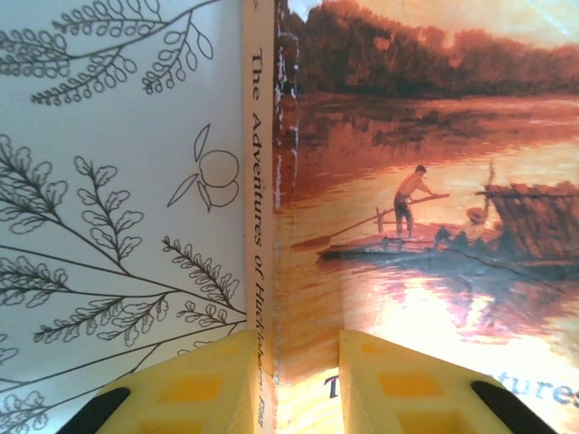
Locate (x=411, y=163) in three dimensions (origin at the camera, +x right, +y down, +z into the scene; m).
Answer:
(0.027, -0.012, 0.079)

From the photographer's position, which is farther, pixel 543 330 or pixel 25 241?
pixel 543 330

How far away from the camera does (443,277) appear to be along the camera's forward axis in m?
0.091

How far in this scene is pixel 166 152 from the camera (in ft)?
0.241

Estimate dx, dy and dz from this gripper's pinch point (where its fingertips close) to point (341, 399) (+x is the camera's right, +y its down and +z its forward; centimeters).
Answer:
(1.2, 1.6, 0.2)

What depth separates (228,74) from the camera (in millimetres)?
75

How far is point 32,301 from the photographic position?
69 mm

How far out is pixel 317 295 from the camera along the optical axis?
8.2 centimetres

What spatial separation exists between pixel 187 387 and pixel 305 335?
1.12 inches

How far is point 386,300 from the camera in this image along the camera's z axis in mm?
90

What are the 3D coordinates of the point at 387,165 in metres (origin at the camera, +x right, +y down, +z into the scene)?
(0.021, -0.011, 0.078)

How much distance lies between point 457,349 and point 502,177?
0.049 metres

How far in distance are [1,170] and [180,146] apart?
31mm

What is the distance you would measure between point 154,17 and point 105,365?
75 mm

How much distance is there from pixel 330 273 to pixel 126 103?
5.5 centimetres

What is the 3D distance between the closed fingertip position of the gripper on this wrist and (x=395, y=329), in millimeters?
26

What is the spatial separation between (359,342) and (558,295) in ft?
0.202

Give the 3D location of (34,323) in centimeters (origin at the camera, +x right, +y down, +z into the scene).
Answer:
(-5.2, 2.1, 7.0)

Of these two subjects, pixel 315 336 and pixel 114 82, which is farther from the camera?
pixel 315 336

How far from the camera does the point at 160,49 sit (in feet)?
0.220

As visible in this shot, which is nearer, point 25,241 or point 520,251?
point 25,241

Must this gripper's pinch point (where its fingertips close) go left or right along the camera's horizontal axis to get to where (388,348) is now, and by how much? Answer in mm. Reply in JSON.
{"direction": "right", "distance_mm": 20}

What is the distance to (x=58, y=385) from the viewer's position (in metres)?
0.077

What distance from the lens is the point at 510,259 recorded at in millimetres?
92
